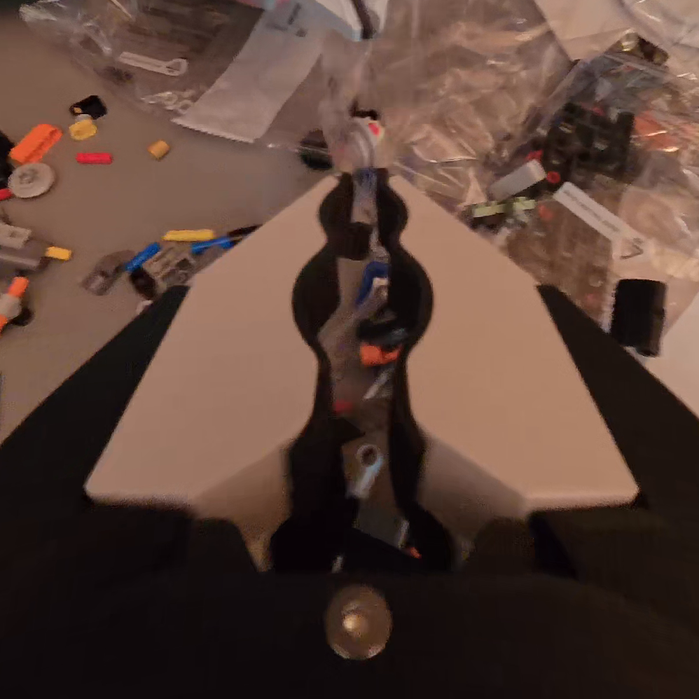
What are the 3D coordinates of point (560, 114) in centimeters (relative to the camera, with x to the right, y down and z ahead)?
(8.7, -9.9, 21.3)

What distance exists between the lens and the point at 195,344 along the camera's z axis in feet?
0.278

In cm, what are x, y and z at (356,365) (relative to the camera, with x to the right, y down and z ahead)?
(0.4, 0.1, 21.7)

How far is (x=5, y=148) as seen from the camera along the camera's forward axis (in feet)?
0.818

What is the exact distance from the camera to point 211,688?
5.3 centimetres

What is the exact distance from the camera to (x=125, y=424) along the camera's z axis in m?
0.075

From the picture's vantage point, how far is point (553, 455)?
72 millimetres

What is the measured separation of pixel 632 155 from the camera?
196 mm

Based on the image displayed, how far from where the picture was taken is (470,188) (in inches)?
8.61

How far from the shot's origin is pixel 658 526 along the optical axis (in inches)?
2.58

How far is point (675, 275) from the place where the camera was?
184 millimetres

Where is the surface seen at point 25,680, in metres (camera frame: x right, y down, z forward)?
(-0.026, 0.025, 0.053)
